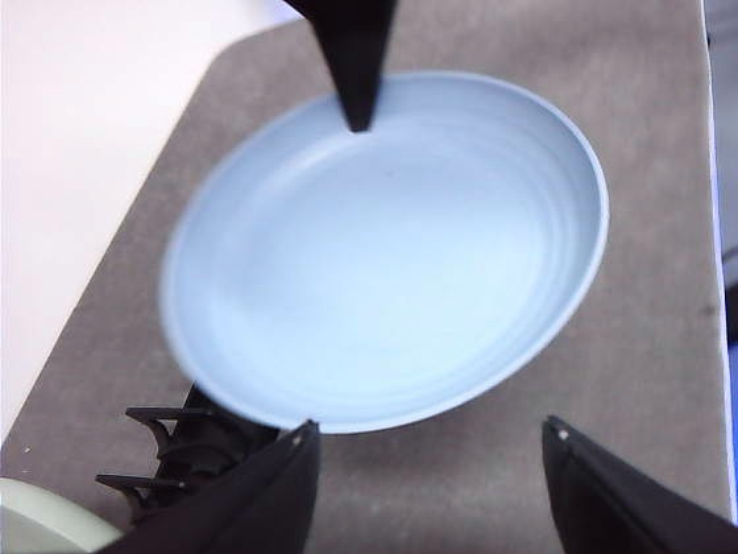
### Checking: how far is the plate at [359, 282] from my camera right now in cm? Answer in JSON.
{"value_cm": 28.3}

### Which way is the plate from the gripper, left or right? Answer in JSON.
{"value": "left"}

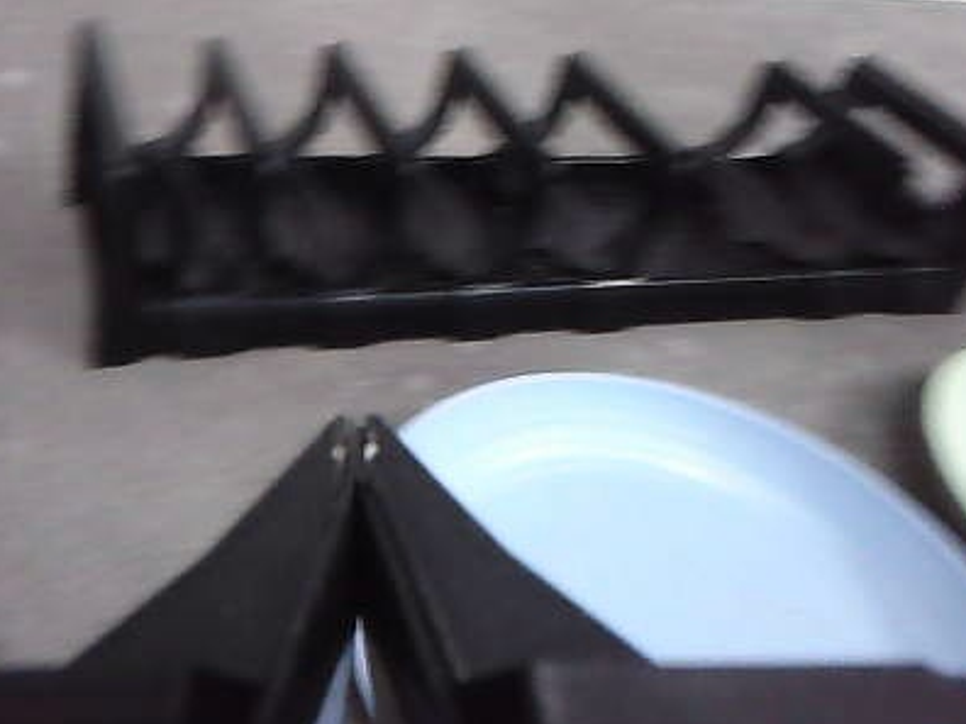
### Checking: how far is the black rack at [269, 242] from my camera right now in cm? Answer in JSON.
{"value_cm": 43.1}

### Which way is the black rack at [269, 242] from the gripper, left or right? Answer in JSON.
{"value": "left"}

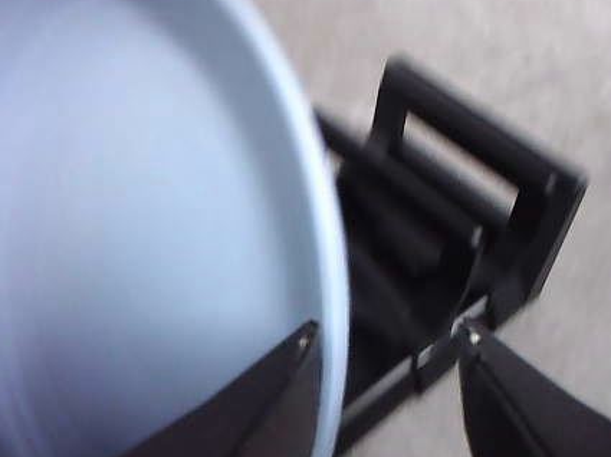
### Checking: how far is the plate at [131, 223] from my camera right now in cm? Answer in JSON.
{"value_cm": 19.8}

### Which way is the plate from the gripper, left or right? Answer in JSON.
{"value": "left"}

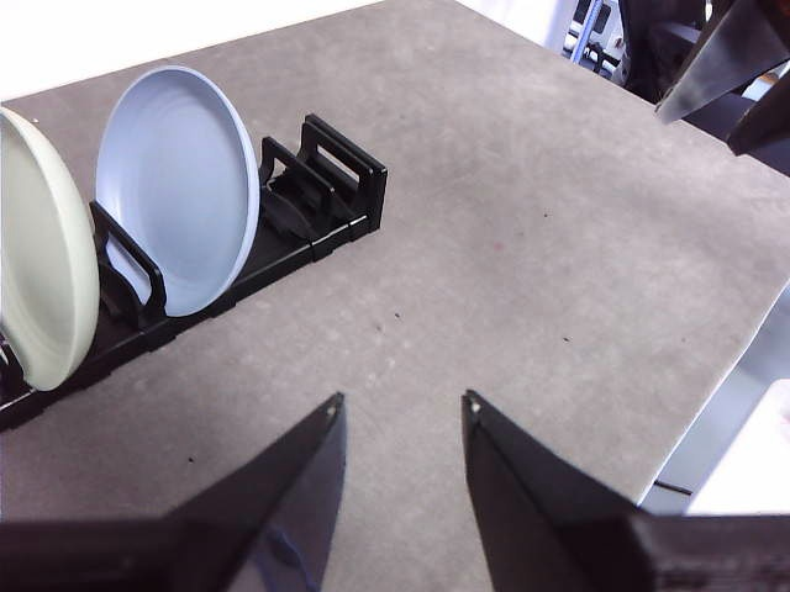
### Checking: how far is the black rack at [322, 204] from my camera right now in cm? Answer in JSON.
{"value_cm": 53.8}

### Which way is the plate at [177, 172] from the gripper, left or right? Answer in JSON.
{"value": "left"}

